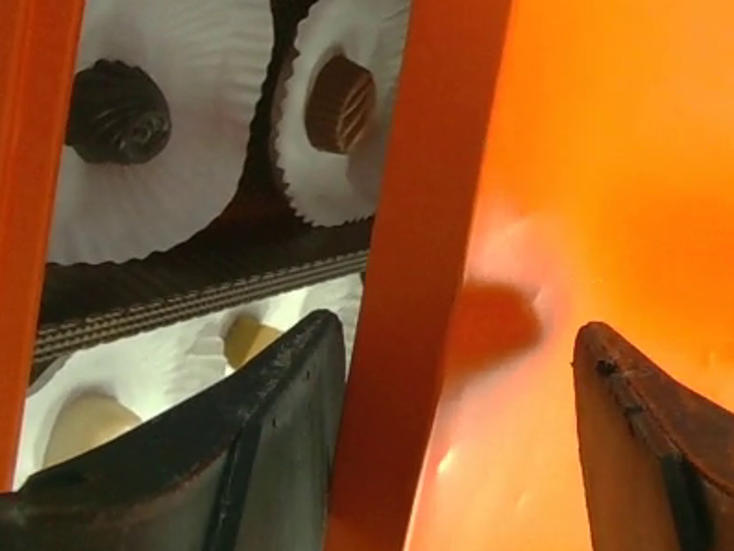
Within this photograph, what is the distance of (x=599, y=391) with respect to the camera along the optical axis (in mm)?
109

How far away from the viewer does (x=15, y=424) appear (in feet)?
0.58

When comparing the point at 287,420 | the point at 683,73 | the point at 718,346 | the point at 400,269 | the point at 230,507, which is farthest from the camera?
the point at 718,346

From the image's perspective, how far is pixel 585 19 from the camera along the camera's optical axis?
12.6 centimetres

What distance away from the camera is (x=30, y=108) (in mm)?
153

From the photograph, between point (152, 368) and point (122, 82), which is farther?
point (152, 368)

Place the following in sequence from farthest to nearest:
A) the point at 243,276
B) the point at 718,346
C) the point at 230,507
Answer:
1. the point at 243,276
2. the point at 718,346
3. the point at 230,507

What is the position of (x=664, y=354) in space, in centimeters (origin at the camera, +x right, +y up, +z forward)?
(7.4, -2.0, 19.1)

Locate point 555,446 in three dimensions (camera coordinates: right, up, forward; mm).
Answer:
(40, -36, 166)

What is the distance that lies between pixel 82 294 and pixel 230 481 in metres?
0.14

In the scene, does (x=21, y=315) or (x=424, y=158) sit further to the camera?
(x=21, y=315)

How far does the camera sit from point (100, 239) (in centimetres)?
22.7

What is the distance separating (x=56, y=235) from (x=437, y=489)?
0.13 meters

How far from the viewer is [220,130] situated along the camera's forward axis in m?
0.26

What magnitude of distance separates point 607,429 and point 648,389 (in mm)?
11

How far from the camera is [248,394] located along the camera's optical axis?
0.10 meters

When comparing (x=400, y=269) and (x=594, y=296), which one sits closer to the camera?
(x=400, y=269)

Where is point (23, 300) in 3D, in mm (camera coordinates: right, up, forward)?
(-66, -5, 165)

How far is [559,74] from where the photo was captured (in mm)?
126

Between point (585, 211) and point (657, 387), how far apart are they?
53 millimetres

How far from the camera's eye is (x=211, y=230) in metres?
0.27

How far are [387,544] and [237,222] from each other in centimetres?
16.1

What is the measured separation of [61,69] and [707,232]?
0.478 feet
